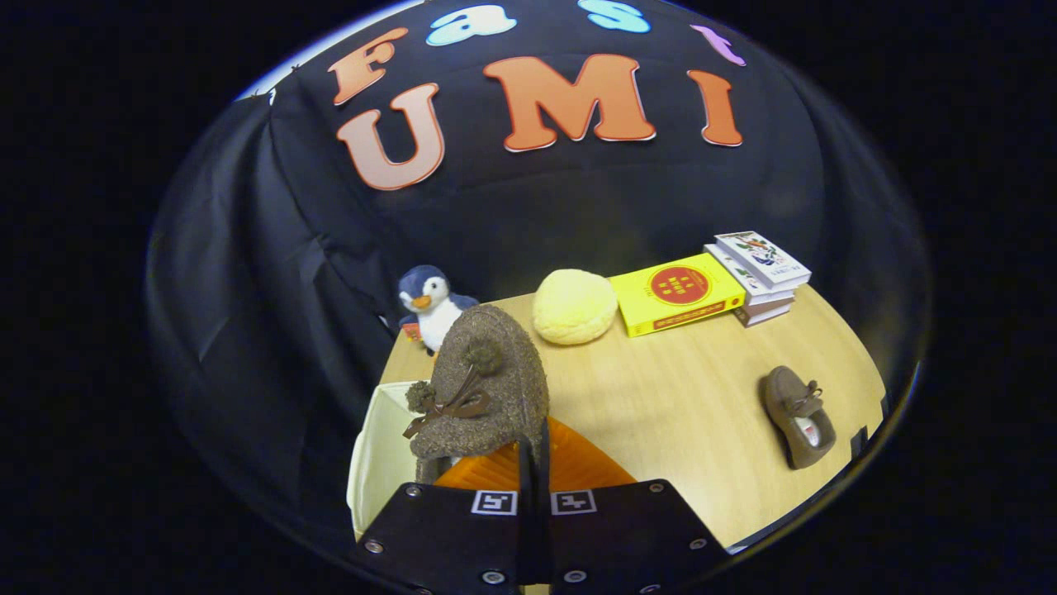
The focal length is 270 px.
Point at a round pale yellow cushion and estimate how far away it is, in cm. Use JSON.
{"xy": [575, 307], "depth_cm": 46.4}
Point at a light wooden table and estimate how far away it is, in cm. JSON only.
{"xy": [661, 397], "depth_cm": 38.5}
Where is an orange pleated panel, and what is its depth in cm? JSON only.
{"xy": [570, 467], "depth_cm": 8.7}
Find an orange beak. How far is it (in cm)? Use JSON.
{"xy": [421, 302], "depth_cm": 47.3}
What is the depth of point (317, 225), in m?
0.612
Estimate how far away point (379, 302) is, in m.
0.840
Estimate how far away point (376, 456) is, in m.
0.239
